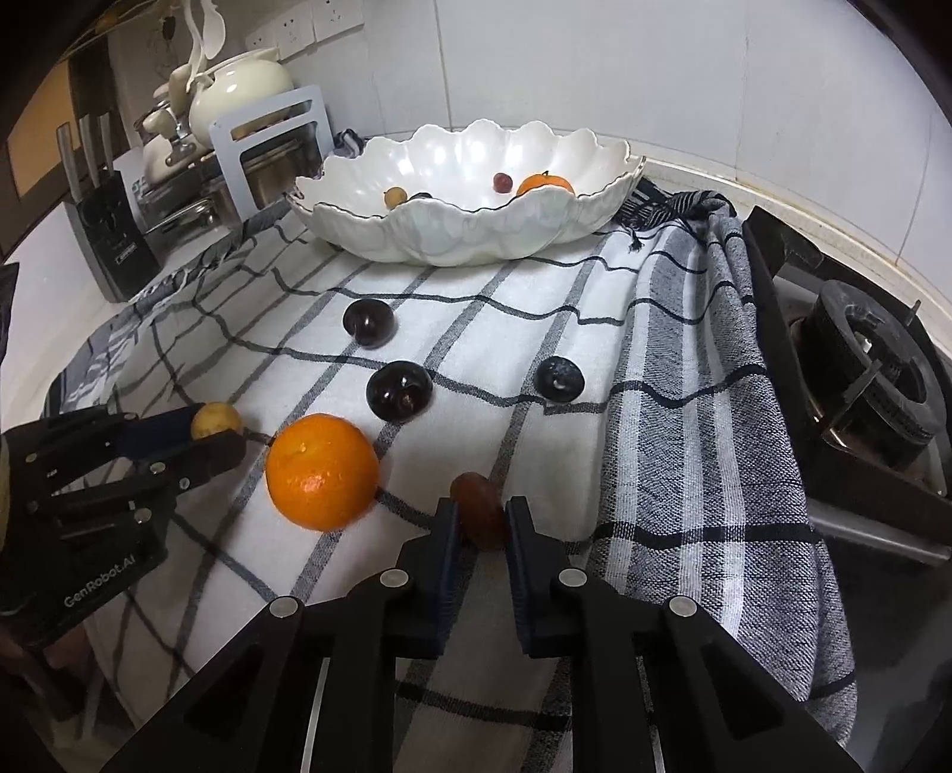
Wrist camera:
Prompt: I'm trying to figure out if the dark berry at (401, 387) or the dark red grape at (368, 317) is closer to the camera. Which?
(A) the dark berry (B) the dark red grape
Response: A

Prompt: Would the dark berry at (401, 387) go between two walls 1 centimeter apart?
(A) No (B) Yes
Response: A

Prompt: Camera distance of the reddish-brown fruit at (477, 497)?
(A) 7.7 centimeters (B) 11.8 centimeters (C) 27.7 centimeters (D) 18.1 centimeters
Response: B

